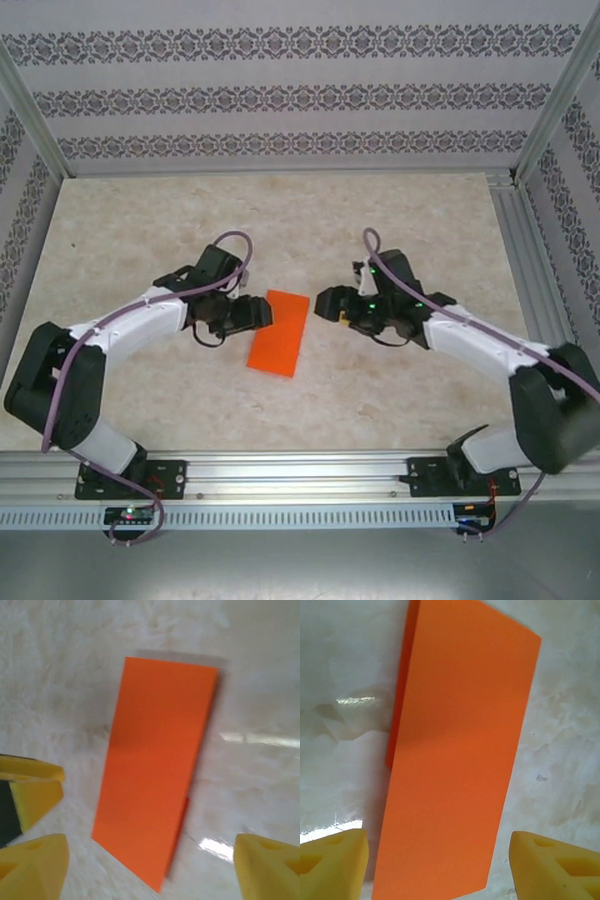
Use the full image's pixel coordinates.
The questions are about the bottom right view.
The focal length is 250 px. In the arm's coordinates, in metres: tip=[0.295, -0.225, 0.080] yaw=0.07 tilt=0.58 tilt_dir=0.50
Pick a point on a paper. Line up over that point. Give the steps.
Paper: pixel (454, 757)
Going straight down, the gripper lands at: (395, 800)
Offset right in the picture ~ 0.037 m
Offset up in the picture ~ 0.018 m
Picture right, in the arm's axes = (cos(yaw), sin(yaw)) = (cos(0.07), sin(0.07)) = (0.998, 0.070)
Picture up, in the arm's axes = (-sin(yaw), cos(yaw)) = (-0.070, 0.998)
Move = offset right * picture right + offset up * picture up = 0.037 * (0.998, 0.070) + 0.018 * (-0.070, 0.998) = (0.036, 0.021) m
Goal = tip + move = (0.295, -0.225) + (0.036, 0.021) = (0.331, -0.204) m
Length of the move = sqrt(0.036**2 + 0.021**2) = 0.042 m
Lined up before the move (within 0.02 m)? 0.042 >= 0.02, so no
